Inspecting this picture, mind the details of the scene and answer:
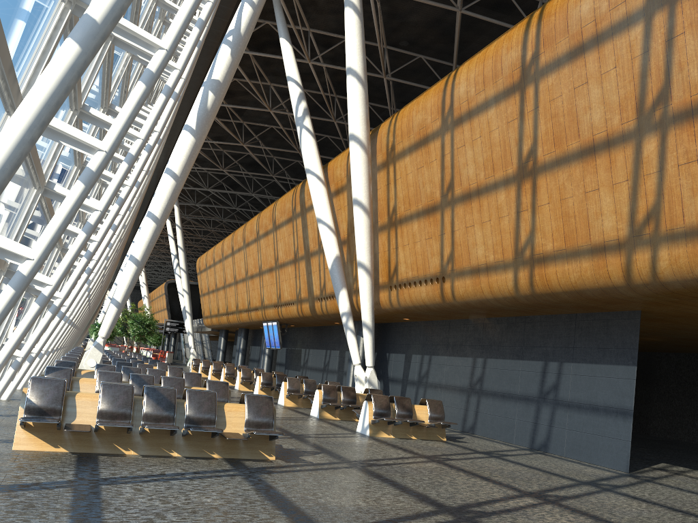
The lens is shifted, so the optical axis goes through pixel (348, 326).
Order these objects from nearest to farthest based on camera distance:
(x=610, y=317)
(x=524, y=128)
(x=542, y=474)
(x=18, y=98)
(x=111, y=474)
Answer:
(x=18, y=98), (x=111, y=474), (x=542, y=474), (x=524, y=128), (x=610, y=317)

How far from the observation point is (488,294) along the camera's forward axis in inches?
503

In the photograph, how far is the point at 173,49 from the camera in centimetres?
555

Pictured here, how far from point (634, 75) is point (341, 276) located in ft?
36.5

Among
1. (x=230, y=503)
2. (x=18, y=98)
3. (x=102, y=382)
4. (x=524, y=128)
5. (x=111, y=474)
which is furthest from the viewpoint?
(x=524, y=128)

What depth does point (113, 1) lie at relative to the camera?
2790 mm

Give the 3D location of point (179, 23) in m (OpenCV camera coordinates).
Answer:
(-1.56, -2.80, 5.55)

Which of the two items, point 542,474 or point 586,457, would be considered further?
point 586,457

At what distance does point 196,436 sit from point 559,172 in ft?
24.4

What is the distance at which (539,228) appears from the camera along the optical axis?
11.0m

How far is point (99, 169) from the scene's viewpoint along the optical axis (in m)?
5.27

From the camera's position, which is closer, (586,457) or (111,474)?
(111,474)

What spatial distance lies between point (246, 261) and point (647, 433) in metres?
19.8

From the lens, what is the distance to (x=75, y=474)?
6191 millimetres

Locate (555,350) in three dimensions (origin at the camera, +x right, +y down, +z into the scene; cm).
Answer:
(453, 52, 1316)

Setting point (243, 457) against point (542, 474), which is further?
point (542, 474)

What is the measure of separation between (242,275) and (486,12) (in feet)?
56.2

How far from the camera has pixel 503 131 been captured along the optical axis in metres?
11.6

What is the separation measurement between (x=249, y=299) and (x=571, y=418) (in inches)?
840

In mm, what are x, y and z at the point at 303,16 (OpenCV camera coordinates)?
(-2029, -13921, 26902)

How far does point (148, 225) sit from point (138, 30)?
957cm

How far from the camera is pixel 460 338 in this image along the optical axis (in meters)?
16.6

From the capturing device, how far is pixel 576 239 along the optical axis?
10.3m
